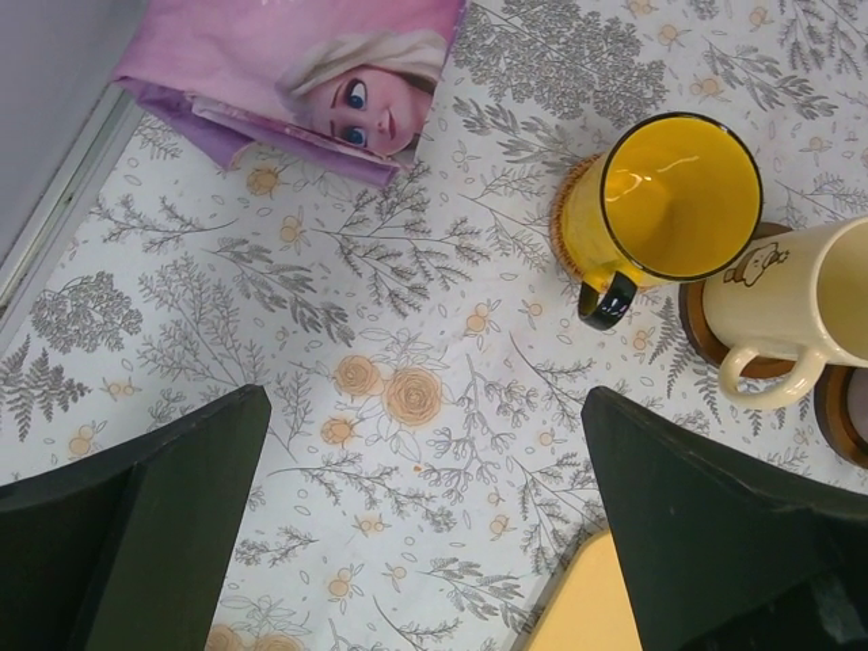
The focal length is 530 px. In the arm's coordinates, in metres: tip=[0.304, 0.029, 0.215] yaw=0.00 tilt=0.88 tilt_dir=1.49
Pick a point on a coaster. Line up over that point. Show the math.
Coaster: at (707, 345)
Where the gripper would land: (401, 361)
Offset right in the image ≈ 0.210 m
Offset up in the image ≈ 0.011 m
Image right, in the arm's axes = (cos(yaw), sin(yaw)) = (cos(0.00), sin(0.00)) = (1.000, 0.000)
Image up, in the arm's axes = (-sin(yaw), cos(yaw)) = (0.000, 1.000)
Move = offset right * image right + offset up * image up = 0.210 * (1.000, 0.000) + 0.011 * (0.000, 1.000) = (0.210, 0.011) m
Goal = tip + move = (0.304, 0.029) + (0.210, 0.011) = (0.514, 0.040) m
Length of the move = sqrt(0.210^2 + 0.011^2) = 0.210 m
Lined up before the move (within 0.02 m)? 0.210 >= 0.02, so no
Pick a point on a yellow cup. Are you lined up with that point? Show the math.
Yellow cup: at (665, 209)
Where the gripper would land: (401, 361)
Offset right in the image ≈ 0.177 m
Offset up in the image ≈ 0.103 m
Image right, in the arm's axes = (cos(yaw), sin(yaw)) = (cos(0.00), sin(0.00)) = (1.000, 0.000)
Image up, in the arm's axes = (-sin(yaw), cos(yaw)) = (0.000, 1.000)
Move = offset right * image right + offset up * image up = 0.177 * (1.000, 0.000) + 0.103 * (0.000, 1.000) = (0.177, 0.103) m
Goal = tip + move = (0.304, 0.029) + (0.177, 0.103) = (0.481, 0.132) m
Length of the move = sqrt(0.177^2 + 0.103^2) = 0.205 m
Lined up (within 0.02 m)? 0.205 >= 0.02, so no
